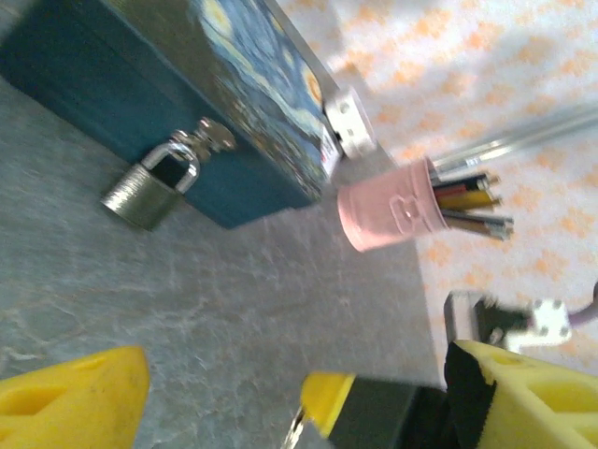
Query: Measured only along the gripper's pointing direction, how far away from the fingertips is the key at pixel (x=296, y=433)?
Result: 10.6 cm more.
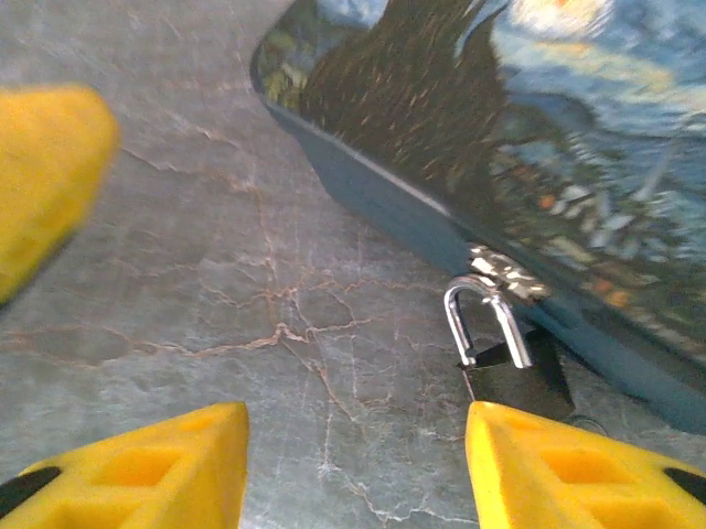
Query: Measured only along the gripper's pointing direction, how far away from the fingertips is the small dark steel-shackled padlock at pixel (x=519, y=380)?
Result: 3.6 cm more.
